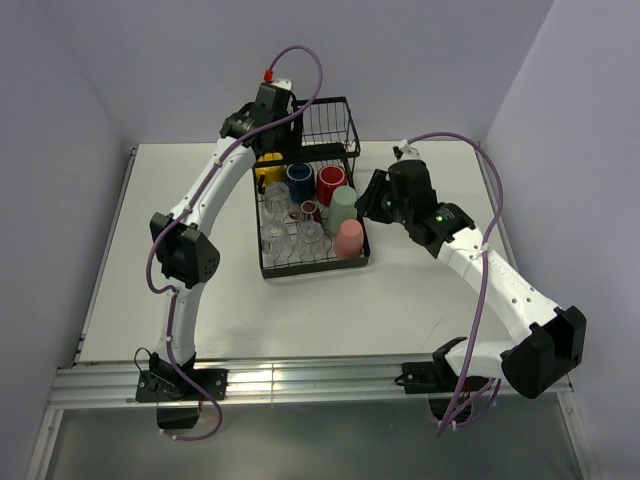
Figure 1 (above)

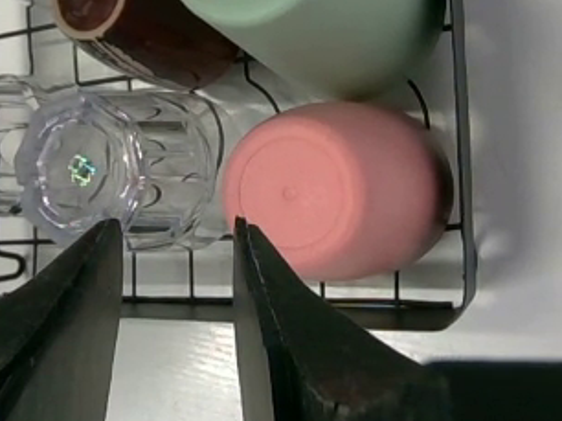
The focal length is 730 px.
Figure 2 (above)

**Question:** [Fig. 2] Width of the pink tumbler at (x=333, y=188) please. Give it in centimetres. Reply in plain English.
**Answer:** Roughly 6.1cm.

